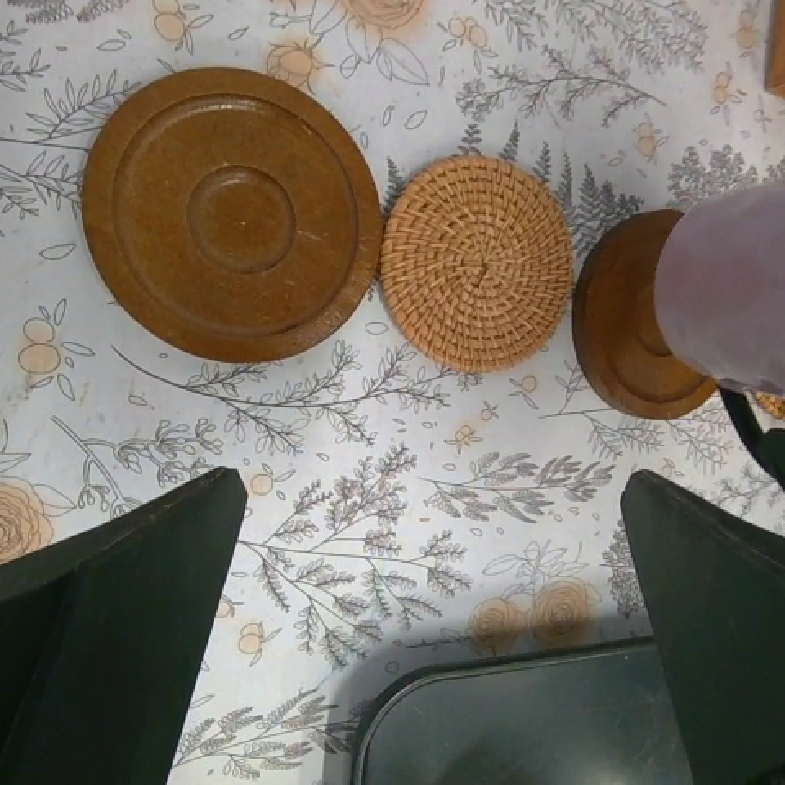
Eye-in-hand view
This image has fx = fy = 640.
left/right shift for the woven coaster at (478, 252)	right: 0.02m
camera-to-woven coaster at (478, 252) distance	0.29m
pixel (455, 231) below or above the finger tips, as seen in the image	above
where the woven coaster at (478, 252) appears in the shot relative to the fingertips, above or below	above
